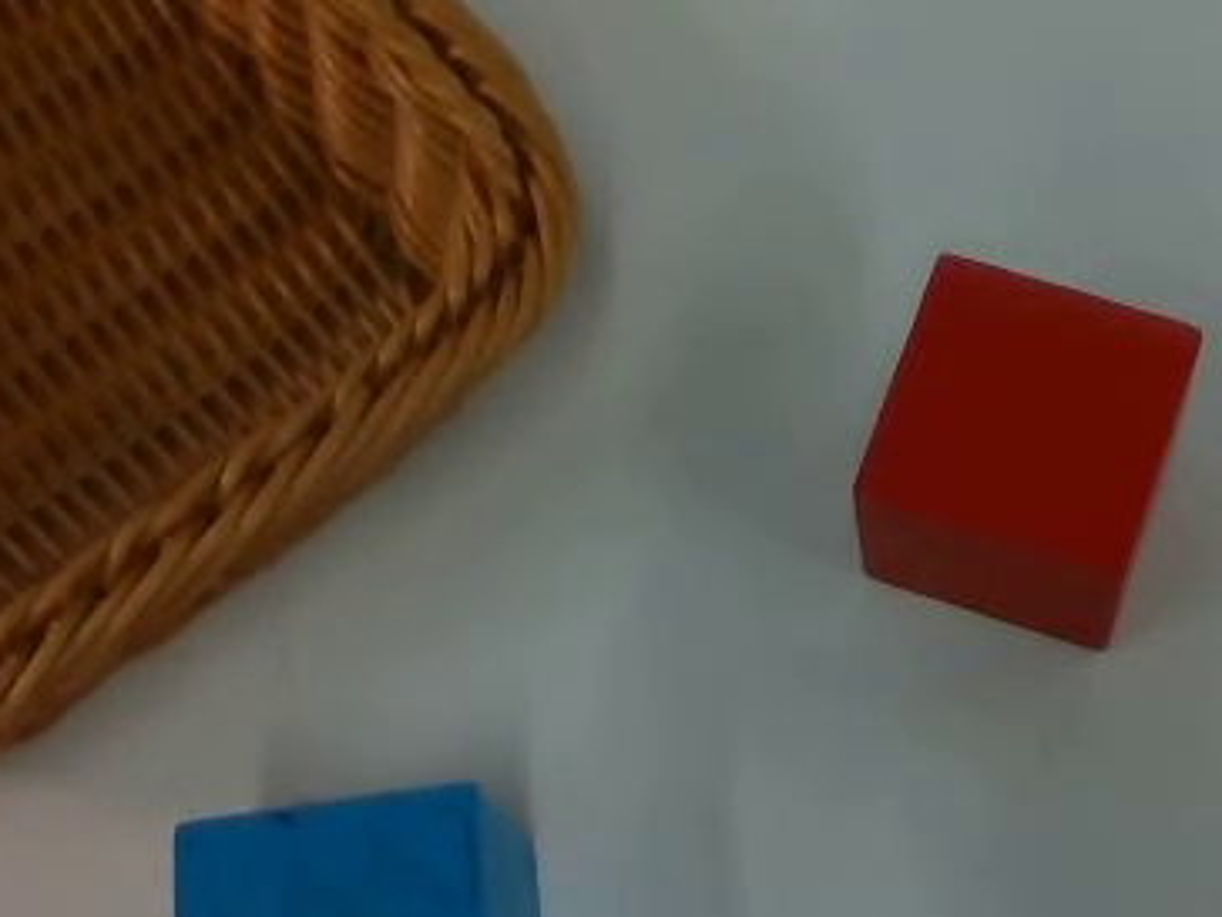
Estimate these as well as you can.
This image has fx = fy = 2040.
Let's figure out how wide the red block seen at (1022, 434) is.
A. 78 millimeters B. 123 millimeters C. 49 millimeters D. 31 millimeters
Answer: C
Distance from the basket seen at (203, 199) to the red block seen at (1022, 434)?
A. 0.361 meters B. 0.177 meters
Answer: B
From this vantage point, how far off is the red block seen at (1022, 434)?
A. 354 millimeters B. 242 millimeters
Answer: A
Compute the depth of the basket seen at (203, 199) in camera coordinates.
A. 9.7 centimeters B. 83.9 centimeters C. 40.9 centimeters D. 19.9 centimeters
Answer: C
